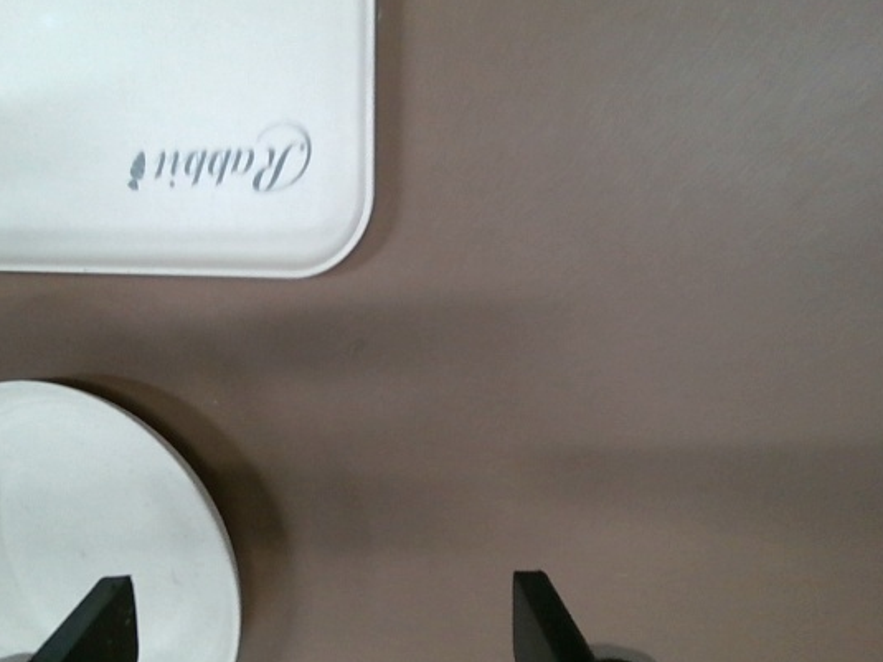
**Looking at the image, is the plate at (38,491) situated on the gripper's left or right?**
left

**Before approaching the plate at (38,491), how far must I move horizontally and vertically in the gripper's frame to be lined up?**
left by 15.8 cm, down by 3.1 cm

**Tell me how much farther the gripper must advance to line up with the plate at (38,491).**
16.4 cm

